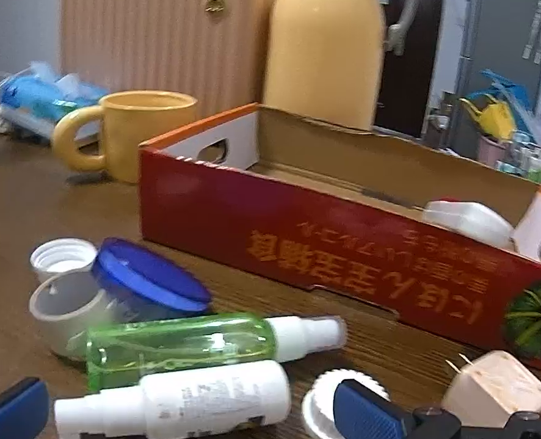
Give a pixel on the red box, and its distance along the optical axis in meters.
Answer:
(344, 257), 0.273 meters

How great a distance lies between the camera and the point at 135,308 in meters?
0.20

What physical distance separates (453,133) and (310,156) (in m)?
2.72

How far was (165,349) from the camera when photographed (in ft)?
0.61

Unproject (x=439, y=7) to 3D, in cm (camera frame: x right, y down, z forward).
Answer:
(174.3, -212.2, 395.3)

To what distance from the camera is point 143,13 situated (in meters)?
0.52

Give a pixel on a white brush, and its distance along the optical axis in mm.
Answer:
(469, 220), 201 mm

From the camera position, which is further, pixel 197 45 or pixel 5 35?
pixel 5 35

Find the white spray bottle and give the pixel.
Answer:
[185,403]

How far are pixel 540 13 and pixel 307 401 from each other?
3.08 m

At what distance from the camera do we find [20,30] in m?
3.17

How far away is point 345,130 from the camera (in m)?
0.47

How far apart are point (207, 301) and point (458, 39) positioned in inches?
178.09

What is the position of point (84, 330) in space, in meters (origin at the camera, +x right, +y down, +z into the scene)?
(-0.085, 0.050, 0.192)

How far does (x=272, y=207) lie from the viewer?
0.909ft

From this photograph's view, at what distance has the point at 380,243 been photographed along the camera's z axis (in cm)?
26.1

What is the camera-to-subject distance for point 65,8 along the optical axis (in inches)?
21.73

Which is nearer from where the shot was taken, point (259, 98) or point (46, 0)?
point (259, 98)

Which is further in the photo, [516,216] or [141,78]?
[141,78]

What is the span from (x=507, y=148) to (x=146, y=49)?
6.656 feet
